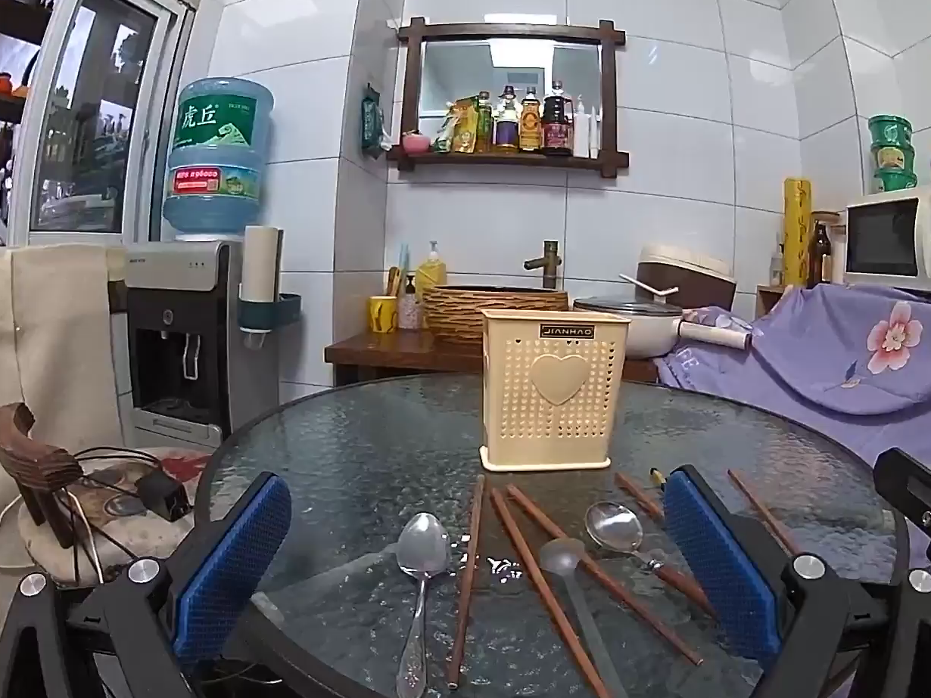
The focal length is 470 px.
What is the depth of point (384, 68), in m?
1.303
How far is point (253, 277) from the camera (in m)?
0.928
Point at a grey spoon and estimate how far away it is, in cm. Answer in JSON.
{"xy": [561, 555], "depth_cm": 29.1}
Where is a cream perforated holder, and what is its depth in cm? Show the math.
Position in the image: (552, 367)
Edge pixels: (484, 390), (618, 392)
Size in pixels = √((618 − 484)² + (392 − 390)²) = 134 px
Real size ≈ 13.5 cm
Depth = focal length × real size ÷ size in pixels = 470 × 13.5 ÷ 134 = 47.4 cm
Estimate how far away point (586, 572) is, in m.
0.284
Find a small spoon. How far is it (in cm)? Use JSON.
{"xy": [422, 551], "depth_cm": 28.4}
